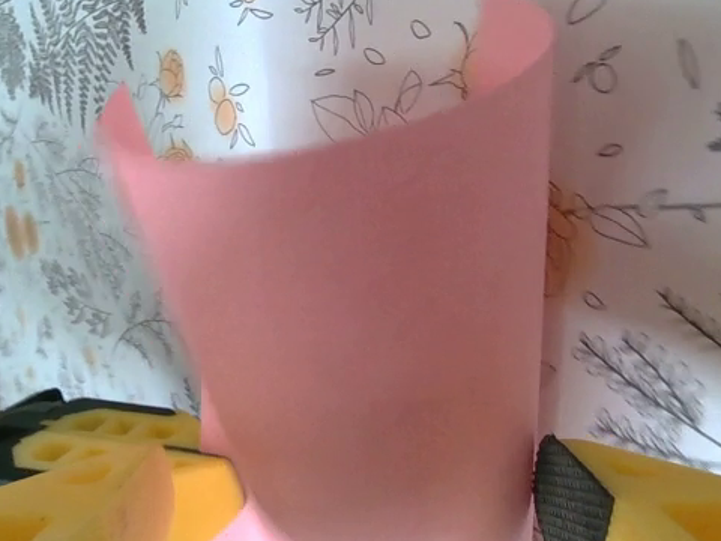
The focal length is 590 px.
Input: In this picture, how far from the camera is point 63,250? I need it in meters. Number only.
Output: 0.34
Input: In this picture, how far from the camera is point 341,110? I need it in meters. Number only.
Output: 0.16
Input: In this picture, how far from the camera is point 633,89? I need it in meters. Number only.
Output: 0.11
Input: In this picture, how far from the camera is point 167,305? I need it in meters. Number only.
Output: 0.26
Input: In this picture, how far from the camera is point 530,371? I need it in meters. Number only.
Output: 0.11
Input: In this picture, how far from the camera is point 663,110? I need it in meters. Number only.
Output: 0.10
